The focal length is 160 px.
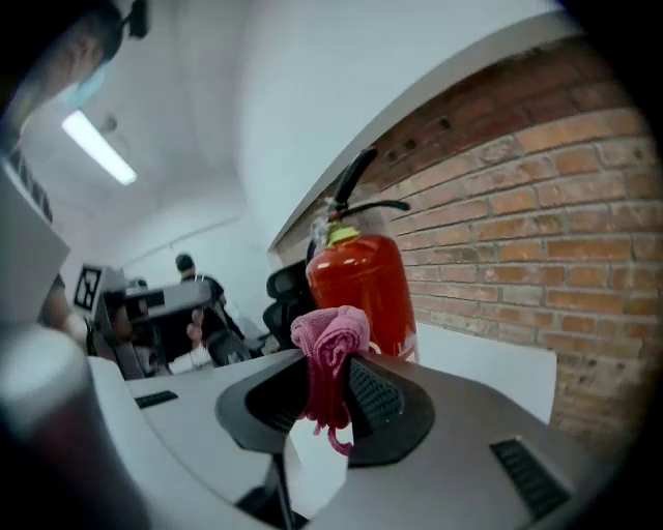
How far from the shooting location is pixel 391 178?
46.5cm

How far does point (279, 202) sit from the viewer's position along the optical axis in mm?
1035

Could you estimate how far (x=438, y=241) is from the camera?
1.374 feet

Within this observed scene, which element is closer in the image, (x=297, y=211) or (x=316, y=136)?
(x=316, y=136)

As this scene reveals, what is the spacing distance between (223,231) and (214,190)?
0.749 meters

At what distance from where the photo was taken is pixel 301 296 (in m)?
0.846

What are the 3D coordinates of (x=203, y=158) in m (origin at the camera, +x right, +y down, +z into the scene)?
(-2.018, -1.871, 1.822)

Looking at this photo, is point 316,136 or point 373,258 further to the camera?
point 316,136

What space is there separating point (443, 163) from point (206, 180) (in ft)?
10.542

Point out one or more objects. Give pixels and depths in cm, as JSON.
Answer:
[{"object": "cloth", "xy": [329, 347], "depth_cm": 9.3}]

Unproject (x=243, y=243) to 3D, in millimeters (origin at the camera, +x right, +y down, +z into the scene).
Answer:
(-1393, -491, 2429)

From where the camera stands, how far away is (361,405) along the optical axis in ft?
0.248

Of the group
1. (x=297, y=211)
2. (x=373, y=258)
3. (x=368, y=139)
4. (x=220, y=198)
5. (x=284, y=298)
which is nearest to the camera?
(x=373, y=258)

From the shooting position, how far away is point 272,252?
8.441 feet

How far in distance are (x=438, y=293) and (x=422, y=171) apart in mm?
399

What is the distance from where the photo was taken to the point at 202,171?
1.995 meters

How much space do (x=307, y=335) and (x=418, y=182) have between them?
0.521m

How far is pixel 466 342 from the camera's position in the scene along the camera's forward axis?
38.2cm
